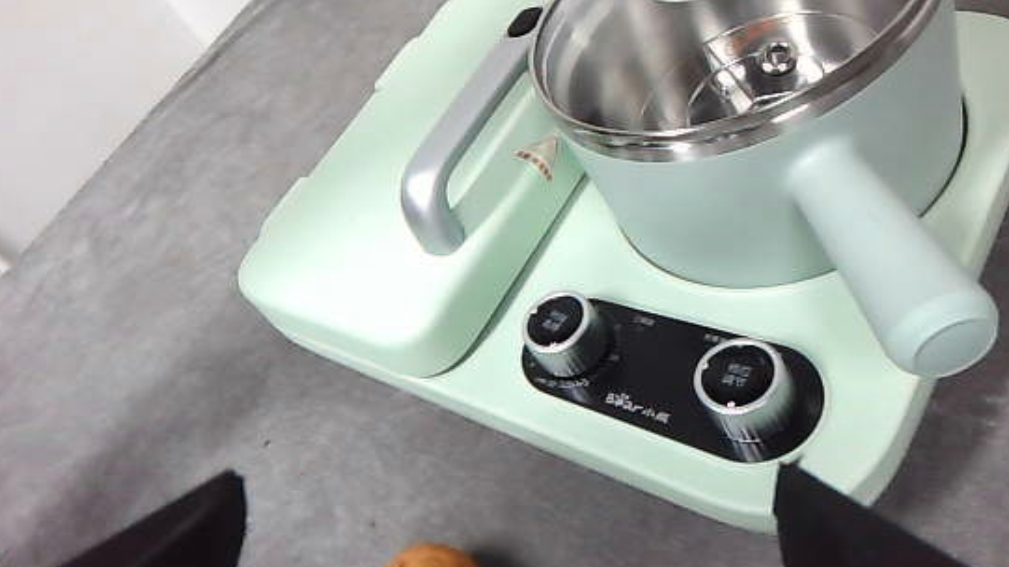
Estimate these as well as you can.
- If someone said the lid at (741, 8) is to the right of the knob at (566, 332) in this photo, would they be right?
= yes
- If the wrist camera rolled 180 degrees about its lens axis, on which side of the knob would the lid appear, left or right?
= left
